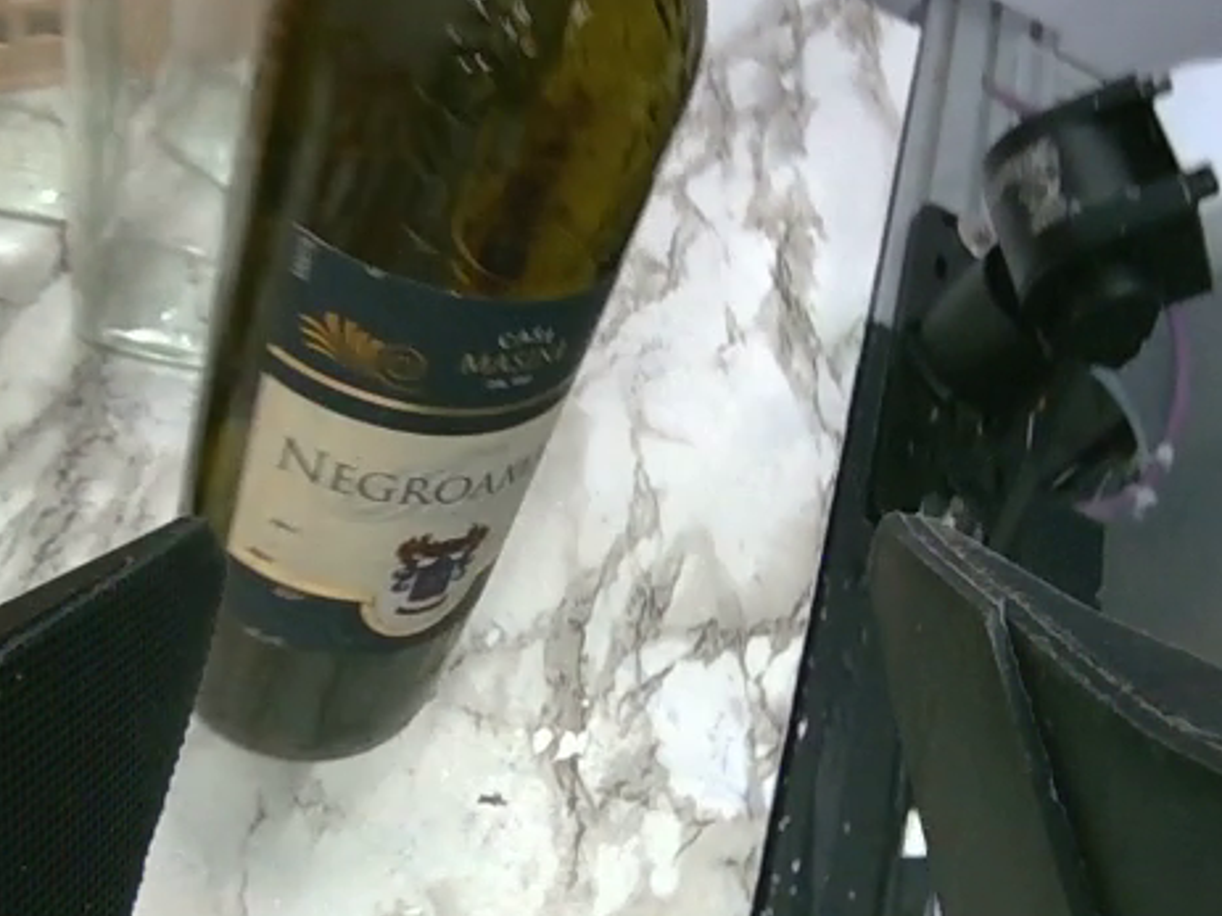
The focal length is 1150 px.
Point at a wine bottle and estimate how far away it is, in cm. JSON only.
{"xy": [484, 54], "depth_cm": 17.2}
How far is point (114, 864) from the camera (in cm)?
11.7
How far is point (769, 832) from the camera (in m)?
0.39
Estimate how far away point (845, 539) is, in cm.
46.2
